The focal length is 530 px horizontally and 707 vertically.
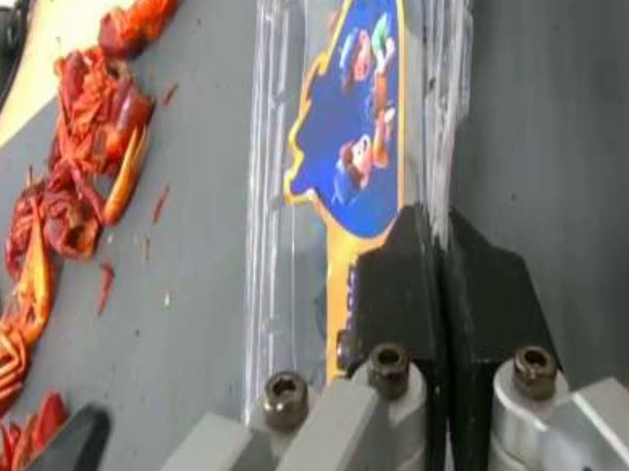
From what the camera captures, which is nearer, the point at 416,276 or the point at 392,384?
the point at 392,384

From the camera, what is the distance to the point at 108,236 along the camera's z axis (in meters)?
0.36

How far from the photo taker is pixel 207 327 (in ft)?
0.85

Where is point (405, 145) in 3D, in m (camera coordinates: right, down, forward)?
(0.027, -0.020, 0.151)

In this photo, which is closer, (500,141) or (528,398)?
(528,398)

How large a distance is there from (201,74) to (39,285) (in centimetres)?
17.1

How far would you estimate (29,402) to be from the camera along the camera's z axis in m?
0.38

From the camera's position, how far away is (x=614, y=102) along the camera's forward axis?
0.465 feet

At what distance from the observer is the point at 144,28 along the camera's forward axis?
37.5cm

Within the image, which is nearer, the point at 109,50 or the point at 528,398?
the point at 528,398

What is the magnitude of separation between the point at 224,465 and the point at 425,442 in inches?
1.40

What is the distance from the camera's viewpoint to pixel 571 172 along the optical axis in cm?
14.6

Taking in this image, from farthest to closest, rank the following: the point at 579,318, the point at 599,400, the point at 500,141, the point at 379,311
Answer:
the point at 500,141
the point at 579,318
the point at 379,311
the point at 599,400

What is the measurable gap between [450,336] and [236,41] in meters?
0.24

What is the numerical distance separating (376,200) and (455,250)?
44 mm

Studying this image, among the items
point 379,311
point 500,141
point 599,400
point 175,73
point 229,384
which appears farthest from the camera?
point 175,73

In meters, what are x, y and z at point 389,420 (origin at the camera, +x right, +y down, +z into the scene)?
(0.012, 0.023, 0.085)

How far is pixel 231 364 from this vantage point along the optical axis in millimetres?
240

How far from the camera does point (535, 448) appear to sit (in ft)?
0.27

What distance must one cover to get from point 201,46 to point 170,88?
31mm

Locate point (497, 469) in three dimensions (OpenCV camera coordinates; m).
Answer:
(0.032, 0.031, 0.089)

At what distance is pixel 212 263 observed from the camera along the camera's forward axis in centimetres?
26.9
